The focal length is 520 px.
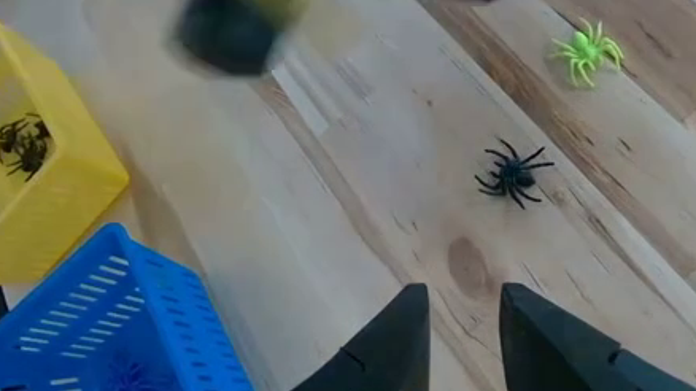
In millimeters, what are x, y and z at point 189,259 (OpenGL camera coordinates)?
(-87, -36, -301)

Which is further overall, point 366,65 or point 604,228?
point 366,65

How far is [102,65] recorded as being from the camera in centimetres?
38.0

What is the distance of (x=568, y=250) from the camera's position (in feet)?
0.688

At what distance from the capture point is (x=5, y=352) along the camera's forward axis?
10.80 inches

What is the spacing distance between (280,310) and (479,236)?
10.8 cm

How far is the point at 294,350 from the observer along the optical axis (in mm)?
256

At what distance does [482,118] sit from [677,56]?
0.294ft

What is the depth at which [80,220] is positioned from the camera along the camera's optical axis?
326mm

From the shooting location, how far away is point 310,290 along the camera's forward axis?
26.1 centimetres

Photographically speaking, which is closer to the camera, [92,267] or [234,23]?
[234,23]

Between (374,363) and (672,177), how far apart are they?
0.612ft

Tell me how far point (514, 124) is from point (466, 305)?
0.286 feet

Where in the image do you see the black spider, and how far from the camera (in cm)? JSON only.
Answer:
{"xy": [512, 170], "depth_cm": 22.9}

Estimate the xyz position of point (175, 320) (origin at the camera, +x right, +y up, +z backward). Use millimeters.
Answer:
(-74, -55, -236)

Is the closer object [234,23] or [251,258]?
[234,23]

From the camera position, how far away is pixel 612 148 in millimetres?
212

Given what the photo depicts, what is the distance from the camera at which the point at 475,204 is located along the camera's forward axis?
0.234 metres
